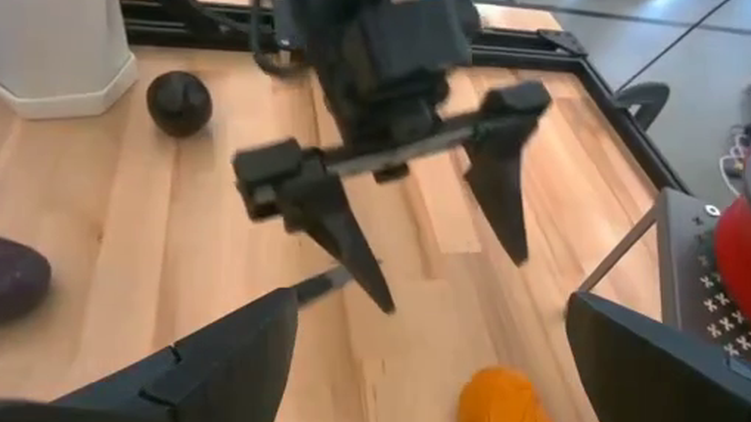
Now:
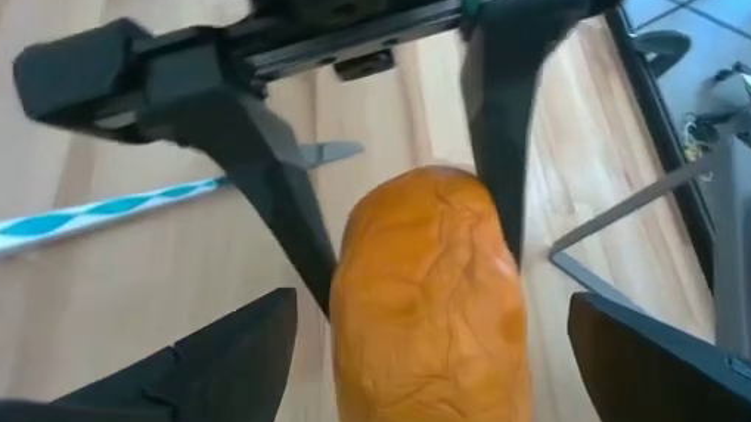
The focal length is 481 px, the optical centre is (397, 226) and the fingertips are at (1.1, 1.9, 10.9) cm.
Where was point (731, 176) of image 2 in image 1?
[668, 223]
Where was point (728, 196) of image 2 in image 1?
[667, 242]
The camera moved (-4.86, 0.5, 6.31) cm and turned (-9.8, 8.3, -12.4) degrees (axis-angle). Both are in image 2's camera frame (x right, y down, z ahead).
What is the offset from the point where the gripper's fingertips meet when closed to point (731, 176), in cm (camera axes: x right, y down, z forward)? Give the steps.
Match in image 1: (668, 223)
Lens distortion: small
Without the rotation = (668, 223) rotated by (9.8, -8.3, 12.4) degrees = (587, 191)
Disparity in x = 587 - 731 = -144 px
Pixels from centre = 587 - 397 = 190 px
Depth = (focal length * move right - pixels from centre * move ahead) / disparity = (481 * (-4.86) - 190 * 6.31) / (-144) = (-2337.66 - 1198.9) / (-144) = -3536.56 / (-144) = 24.6 cm
Right of the camera ~ 17.3 cm
Down from the camera ~ -2.6 cm
Offset = (right, down, depth) - fingertips = (17.3, -2.6, 24.6) - (1.1, 1.9, 10.9) = (16.2, -4.5, 13.7) cm
Between the fingers? no
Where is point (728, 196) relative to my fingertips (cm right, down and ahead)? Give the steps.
Match in image 1: (667, 242)
Lens distortion: small
Without the rotation = (667, 242) rotated by (9.8, -8.3, 12.4) degrees = (582, 208)
Disparity in x = 582 - 728 = -146 px
Pixels from centre = 582 - 397 = 185 px
Depth = (focal length * move right - pixels from centre * move ahead) / disparity = (481 * (-4.86) - 185 * 6.31) / (-146) = (-2337.66 - 1167.35) / (-146) = -3505.01 / (-146) = 24.0 cm
Right of the camera ~ 16.7 cm
Down from the camera ~ -1.5 cm
Offset = (right, down, depth) - fingertips = (16.7, -1.5, 24.0) - (1.1, 1.9, 10.9) = (15.6, -3.4, 13.1) cm
Between the fingers? no
